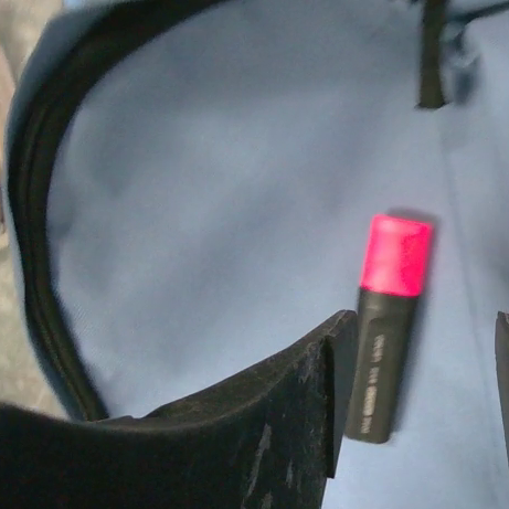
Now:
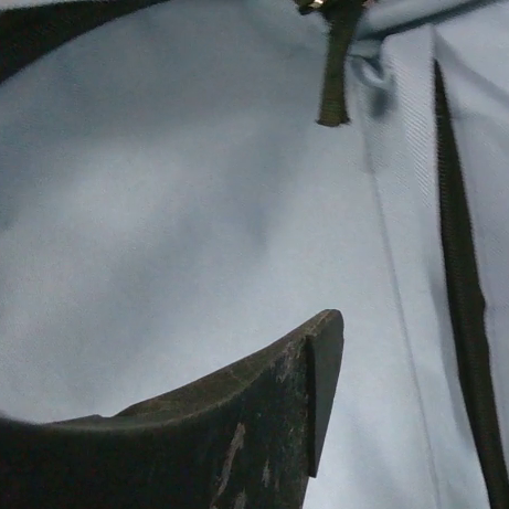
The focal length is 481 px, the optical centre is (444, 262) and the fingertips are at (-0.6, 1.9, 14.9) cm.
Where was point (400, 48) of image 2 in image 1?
[484, 31]
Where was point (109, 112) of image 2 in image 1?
[209, 87]
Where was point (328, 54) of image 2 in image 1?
[421, 39]
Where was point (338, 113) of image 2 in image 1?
[437, 98]
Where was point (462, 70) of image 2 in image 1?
out of view
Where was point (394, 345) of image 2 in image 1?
[462, 316]
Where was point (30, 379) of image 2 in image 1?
[128, 337]
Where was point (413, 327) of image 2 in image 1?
[480, 300]
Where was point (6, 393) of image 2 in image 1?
[107, 350]
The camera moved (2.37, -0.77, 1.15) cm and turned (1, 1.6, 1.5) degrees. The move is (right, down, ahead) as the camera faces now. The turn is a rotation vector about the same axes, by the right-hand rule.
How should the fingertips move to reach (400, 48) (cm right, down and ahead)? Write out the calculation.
Match in image 1: (484, 31)
Lens distortion: small
With the camera's turn undone = (484, 31) rotated by (-1, -1.6, -1.5) degrees = (464, 41)
Shift in x = 464 - 400 = 64 px
Pixels from centre = 464 - 444 = 20 px
Depth = (focal length · move right - pixels from centre · move ahead) / shift = (481 · 2.37 - 20 · 1.15) / 64 = (1139.97 - 23) / 64 = 1116.97 / 64 = 17.5 cm
Right of the camera = (x - centre x) · depth / focal length = (400 - 444) · 17.5 / 481 = -1.6 cm
Down from the camera = (y - centre y) · depth / focal length = (48 - 262) · 17.5 / 481 = -7.8 cm
Offset = (right, down, depth) - fingertips = (-1.6, -7.8, 17.5) - (-0.6, 1.9, 14.9) = (-1.0, -9.7, 2.6) cm
Would closing now pinch that exact spot? no
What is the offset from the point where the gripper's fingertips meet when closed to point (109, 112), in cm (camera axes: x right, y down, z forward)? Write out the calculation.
Match in image 1: (209, 87)
Lens distortion: small
With the camera's turn undone = (209, 87) rotated by (-1, -1.6, -1.5) degrees = (189, 100)
Shift in x = 189 - 109 = 80 px
Pixels from centre = 189 - 444 = -255 px
Depth = (focal length · move right - pixels from centre · move ahead) / shift = (481 · 2.37 - (-255) · 1.15) / 80 = (1139.97 - (-293.25)) / 80 = 1433.22 / 80 = 17.9 cm
Right of the camera ≈ -12.7 cm
Down from the camera ≈ -5.7 cm
Offset = (right, down, depth) - fingertips = (-12.7, -5.7, 17.9) - (-0.6, 1.9, 14.9) = (-12.1, -7.6, 3.0) cm
Would closing now pinch that exact spot? no
